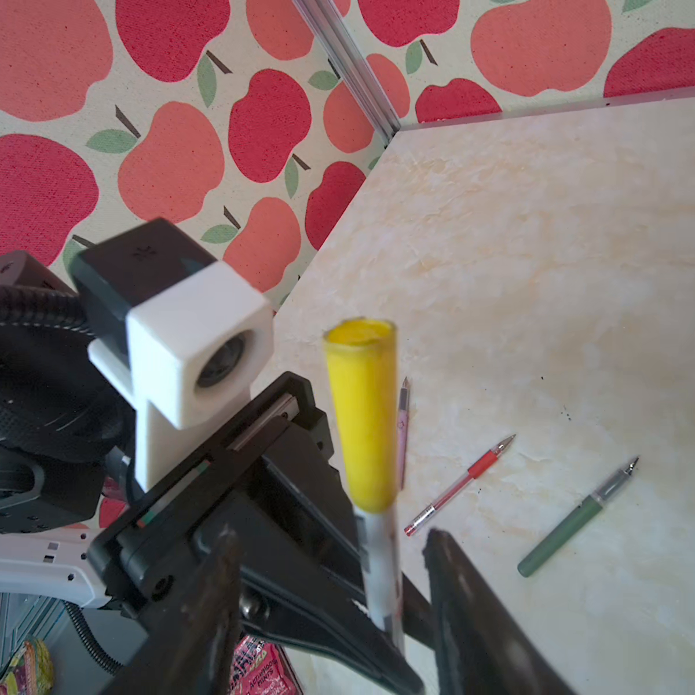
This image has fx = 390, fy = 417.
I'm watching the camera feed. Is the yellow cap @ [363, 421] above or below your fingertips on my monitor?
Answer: Above
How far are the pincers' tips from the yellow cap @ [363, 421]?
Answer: Approx. 4.6 cm
